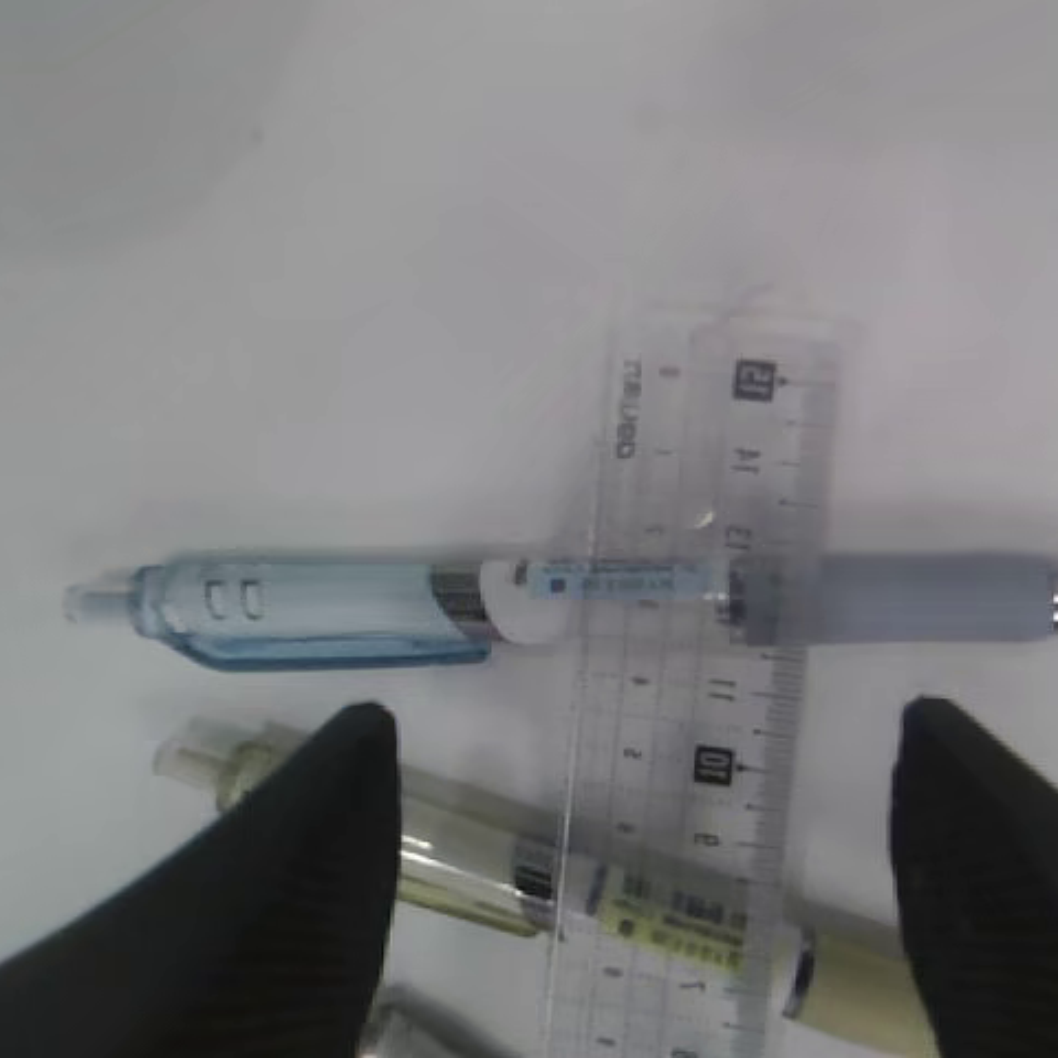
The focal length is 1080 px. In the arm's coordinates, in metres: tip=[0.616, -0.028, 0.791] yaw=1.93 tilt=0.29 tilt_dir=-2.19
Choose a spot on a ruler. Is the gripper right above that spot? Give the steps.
Ruler: pixel (719, 413)
Spot straight below the gripper: (679, 691)
Gap right in the picture ≈ 0.004 m
Gap up in the picture ≈ 0.039 m
Picture right, in the arm's axes = (cos(yaw), sin(yaw)) = (cos(1.93), sin(1.93)) = (-0.352, 0.936)
Picture up, in the arm's axes = (-sin(yaw), cos(yaw)) = (-0.936, -0.352)
Move = gap right · picture right + gap up · picture up = 0.004 · (-0.352, 0.936) + 0.039 · (-0.936, -0.352) = (-0.038, -0.010) m
Goal = tip + move = (0.616, -0.028) + (-0.038, -0.010) = (0.578, -0.038) m
Length of the move = √((-0.038)² + (-0.010)²) = 0.039 m
Lined up (within 0.02 m)? 0.039 ≥ 0.02, so no
